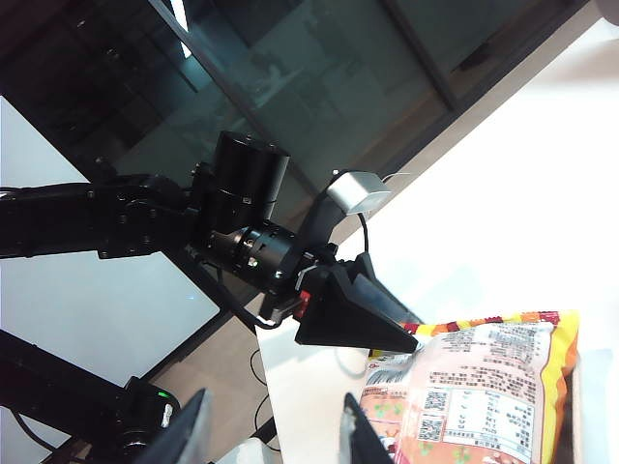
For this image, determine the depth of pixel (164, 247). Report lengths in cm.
Looks like 36.1 centimeters.
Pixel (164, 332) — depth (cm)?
Around 110.1 centimeters.
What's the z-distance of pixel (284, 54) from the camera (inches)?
Approximately 106.3 inches.
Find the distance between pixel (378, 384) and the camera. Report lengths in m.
Around 0.279 meters.
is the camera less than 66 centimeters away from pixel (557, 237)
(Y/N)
Y
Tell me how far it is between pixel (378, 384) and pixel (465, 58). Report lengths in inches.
approx 120.9 inches
